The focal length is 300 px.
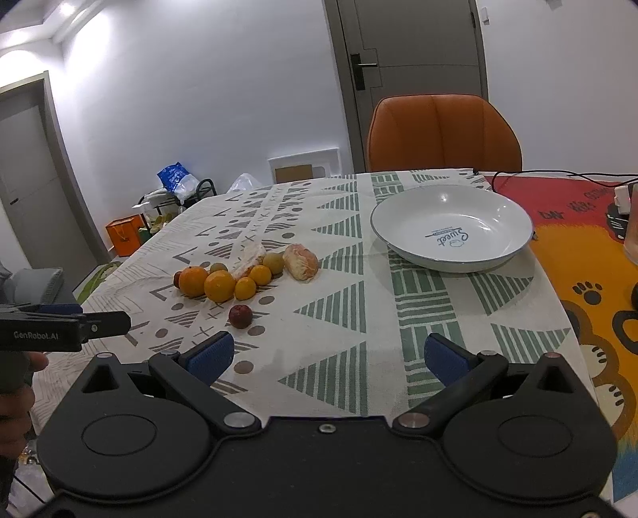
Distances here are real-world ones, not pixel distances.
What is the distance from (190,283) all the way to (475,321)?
322 millimetres

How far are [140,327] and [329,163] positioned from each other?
5.347ft

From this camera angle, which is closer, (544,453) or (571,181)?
(544,453)

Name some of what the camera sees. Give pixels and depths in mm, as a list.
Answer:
- white bowl [399, 215]: 396 mm
- colourful mat [578, 255]: 288 mm

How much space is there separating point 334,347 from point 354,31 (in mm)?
1745

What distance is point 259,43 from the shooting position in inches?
55.02

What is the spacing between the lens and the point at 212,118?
1702mm

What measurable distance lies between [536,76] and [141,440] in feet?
4.685

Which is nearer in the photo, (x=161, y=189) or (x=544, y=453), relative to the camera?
(x=544, y=453)

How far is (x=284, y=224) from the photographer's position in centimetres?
46.0

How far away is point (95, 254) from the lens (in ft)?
7.251

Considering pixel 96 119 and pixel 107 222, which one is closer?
pixel 96 119

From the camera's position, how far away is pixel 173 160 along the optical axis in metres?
1.896

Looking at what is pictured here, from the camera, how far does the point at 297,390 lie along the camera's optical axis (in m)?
0.221

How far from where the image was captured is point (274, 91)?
61.95 inches

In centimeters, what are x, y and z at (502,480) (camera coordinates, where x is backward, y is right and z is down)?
(-3.4, 3.0, 3.7)

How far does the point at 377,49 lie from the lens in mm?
1350

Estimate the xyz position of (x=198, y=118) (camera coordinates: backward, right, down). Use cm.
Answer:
(-170.4, -87.1, -98.1)
